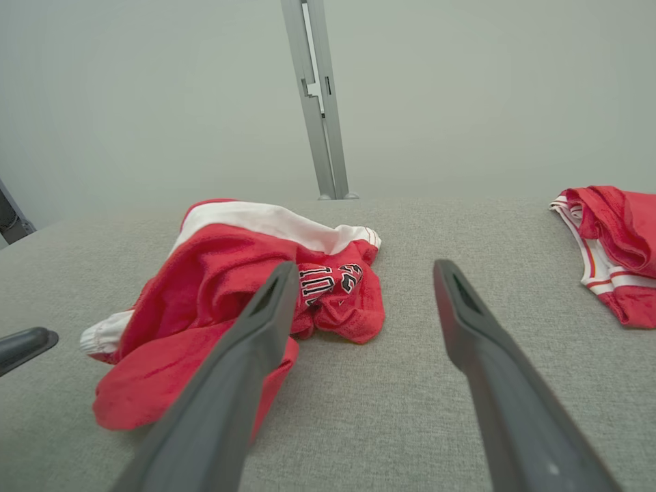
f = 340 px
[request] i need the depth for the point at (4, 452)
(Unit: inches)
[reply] The camera is 9.3in from the point at (4, 452).
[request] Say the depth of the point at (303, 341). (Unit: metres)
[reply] Around 0.259m.
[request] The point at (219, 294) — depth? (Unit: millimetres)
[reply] 193mm or so.
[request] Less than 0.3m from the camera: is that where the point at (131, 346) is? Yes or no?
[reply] Yes.
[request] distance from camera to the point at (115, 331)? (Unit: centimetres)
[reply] I'd estimate 20.6cm.
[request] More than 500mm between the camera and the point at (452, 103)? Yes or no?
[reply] Yes.
